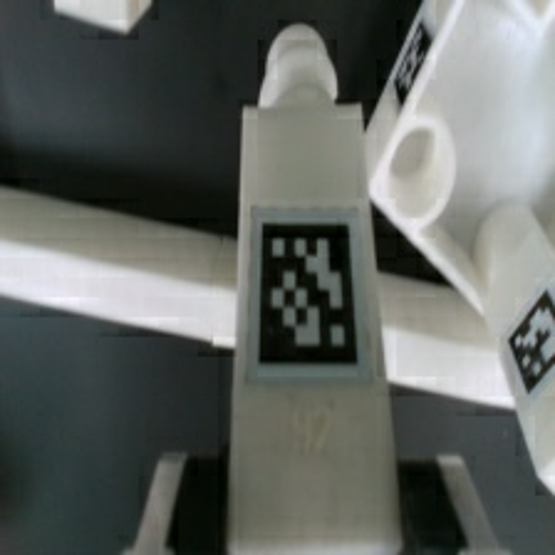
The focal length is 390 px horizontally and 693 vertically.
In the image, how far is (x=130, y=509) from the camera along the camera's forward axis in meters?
0.307

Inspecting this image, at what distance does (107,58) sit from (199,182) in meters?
0.056

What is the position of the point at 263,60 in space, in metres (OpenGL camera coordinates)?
(-0.009, 0.059, -0.193)

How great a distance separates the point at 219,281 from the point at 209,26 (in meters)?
0.071

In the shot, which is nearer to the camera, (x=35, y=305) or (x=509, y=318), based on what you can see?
(x=509, y=318)

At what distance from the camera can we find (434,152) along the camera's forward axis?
7.44 inches

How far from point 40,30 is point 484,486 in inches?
12.43

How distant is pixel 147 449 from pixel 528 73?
0.878 ft

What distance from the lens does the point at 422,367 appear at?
21.1 centimetres

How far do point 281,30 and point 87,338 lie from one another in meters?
0.168

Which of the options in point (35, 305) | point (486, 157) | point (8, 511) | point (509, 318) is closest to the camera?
point (509, 318)

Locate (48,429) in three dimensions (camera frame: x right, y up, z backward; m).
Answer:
(-0.169, -0.064, -0.284)

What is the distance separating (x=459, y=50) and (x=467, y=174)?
0.037 meters

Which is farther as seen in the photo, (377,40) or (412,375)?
(412,375)

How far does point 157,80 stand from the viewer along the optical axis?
19.9cm

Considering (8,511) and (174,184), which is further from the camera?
(8,511)

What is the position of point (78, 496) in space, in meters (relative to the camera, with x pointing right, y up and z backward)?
(-0.158, -0.098, -0.306)

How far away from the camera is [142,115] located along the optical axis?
20.6 cm

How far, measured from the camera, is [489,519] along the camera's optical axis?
0.288 m

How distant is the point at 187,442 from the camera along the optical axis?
0.280m

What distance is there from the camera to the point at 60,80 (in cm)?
20.3

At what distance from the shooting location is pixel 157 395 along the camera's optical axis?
0.267 meters

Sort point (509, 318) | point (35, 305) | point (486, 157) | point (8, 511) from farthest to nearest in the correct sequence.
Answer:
point (8, 511) → point (35, 305) → point (486, 157) → point (509, 318)
